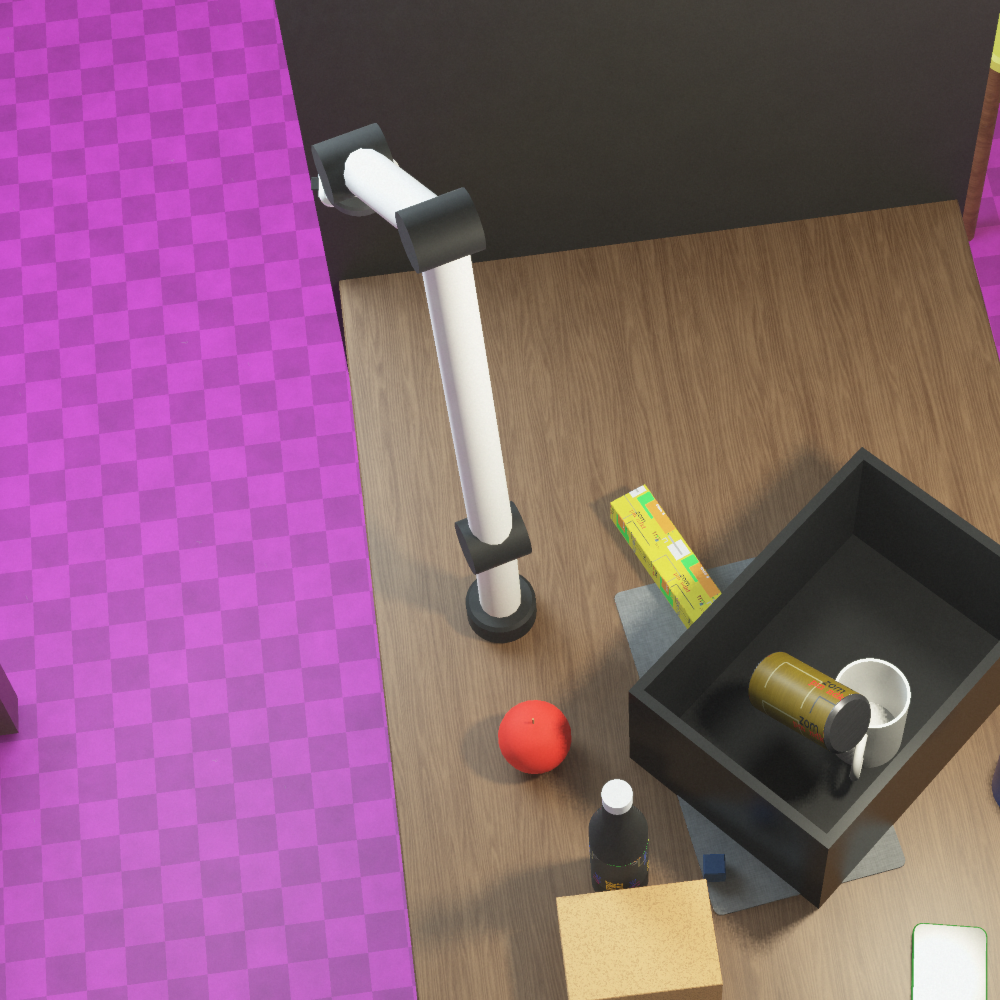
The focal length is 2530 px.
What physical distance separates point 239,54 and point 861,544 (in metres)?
1.889

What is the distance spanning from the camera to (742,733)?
2.726 meters

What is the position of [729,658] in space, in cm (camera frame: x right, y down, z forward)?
(25.0, 17.2, 275.1)

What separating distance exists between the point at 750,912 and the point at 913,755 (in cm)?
25.3

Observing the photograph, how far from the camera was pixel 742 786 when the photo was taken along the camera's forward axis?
2.531 m

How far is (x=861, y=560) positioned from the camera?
2821 millimetres

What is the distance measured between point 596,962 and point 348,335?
2.807ft

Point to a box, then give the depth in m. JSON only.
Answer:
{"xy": [664, 554], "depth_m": 2.795}

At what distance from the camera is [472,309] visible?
2331mm

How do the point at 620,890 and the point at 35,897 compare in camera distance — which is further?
the point at 35,897

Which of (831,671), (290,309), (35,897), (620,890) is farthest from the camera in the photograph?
(290,309)

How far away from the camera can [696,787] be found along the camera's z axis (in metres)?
2.634

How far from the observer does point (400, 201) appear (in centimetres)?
227.9

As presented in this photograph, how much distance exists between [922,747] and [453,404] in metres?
0.589

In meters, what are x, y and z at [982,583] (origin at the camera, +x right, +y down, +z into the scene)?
(0.515, 0.089, 2.697)

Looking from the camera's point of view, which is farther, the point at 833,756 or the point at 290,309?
the point at 290,309

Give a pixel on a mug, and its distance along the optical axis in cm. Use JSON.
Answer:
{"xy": [885, 712], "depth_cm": 272.5}

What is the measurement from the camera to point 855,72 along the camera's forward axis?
9.244ft

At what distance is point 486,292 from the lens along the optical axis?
3026mm
